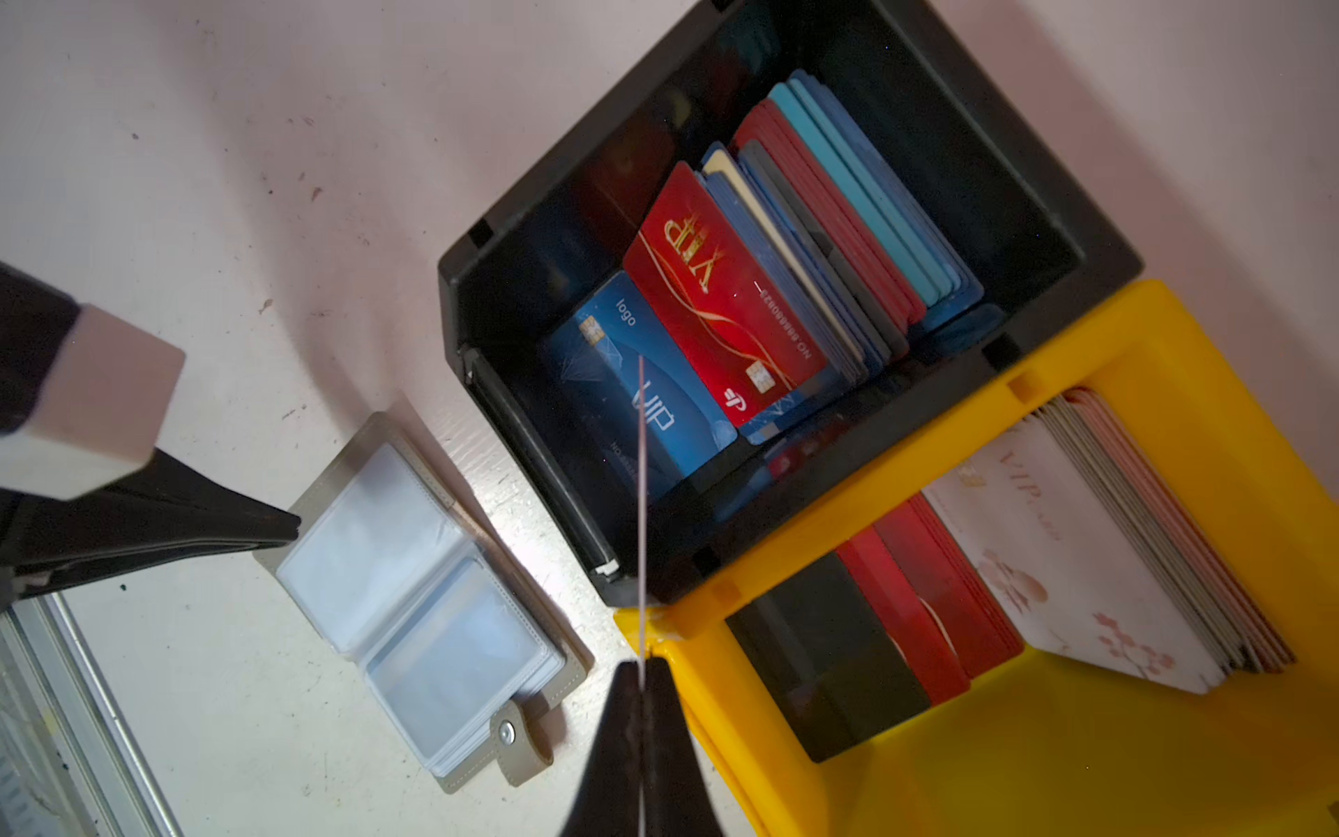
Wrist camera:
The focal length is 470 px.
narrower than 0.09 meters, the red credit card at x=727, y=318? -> yes
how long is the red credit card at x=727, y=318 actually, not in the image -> It comes to about 0.084 meters.
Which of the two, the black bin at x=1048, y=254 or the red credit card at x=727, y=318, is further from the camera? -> The red credit card lies farther out.
